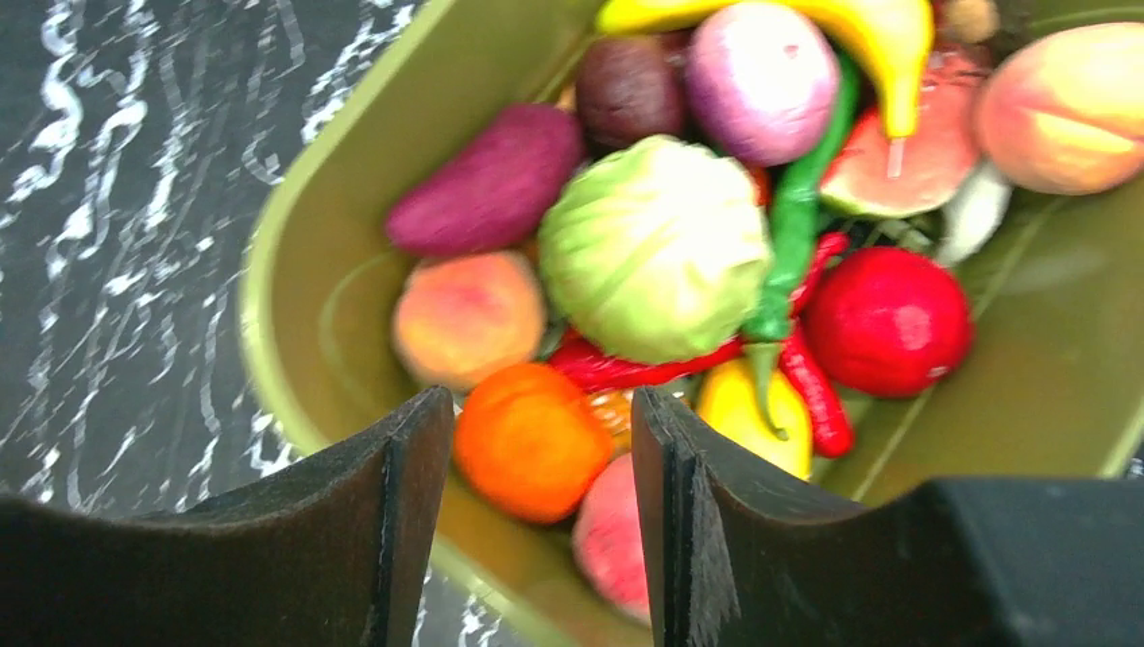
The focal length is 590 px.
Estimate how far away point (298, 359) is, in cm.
19.7
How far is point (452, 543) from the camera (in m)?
0.181
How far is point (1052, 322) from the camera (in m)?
0.247
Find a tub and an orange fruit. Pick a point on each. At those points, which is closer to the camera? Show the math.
Tub: at (283, 310), depth ≈ 19.5 cm
Orange fruit: at (529, 445), depth ≈ 24.1 cm
Comparison: 19.5 < 24.1
Closer to the camera: tub
